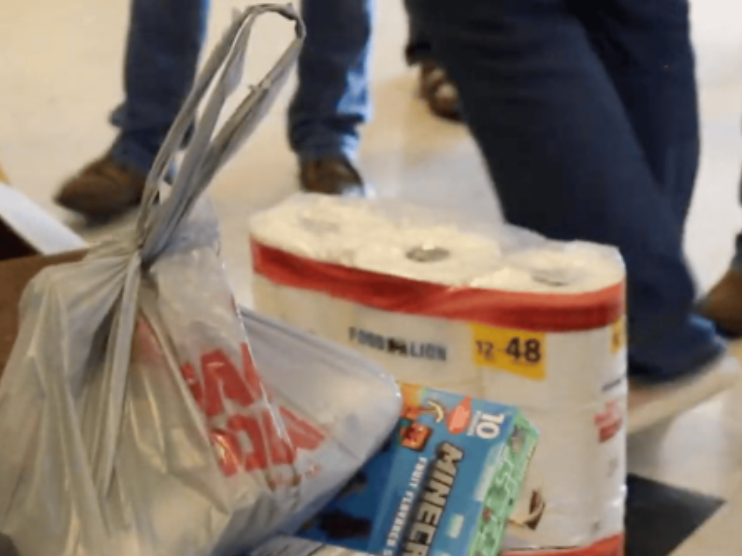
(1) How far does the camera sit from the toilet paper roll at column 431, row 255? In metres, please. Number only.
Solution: 1.73
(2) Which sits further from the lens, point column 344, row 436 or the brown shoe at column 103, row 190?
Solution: brown shoe at column 103, row 190
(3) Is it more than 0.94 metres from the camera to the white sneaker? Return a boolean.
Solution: true
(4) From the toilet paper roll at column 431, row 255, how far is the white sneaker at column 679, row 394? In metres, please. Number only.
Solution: 0.40
